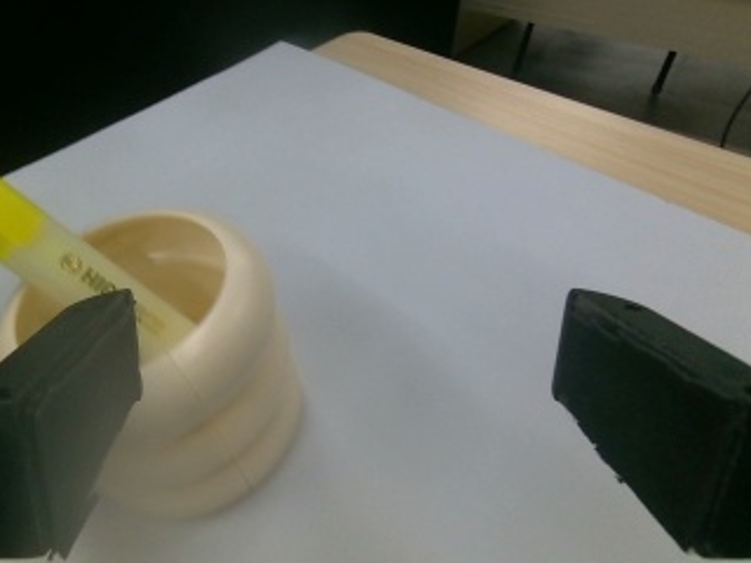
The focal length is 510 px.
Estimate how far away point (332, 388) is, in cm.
25.4
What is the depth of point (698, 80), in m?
1.525
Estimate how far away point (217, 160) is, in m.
0.410
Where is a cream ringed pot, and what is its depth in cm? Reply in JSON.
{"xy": [181, 376], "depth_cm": 15.9}
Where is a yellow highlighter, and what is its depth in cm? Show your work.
Location: (26, 240)
Opposite edges: (26, 279), (65, 229)
Size in the image = sqrt((65 - 26)**2 + (279 - 229)**2) = 63 px
True size ~ 2.3 cm
Depth = focal length * true size / size in the image = 510 * 2.3 / 63 = 18.6 cm
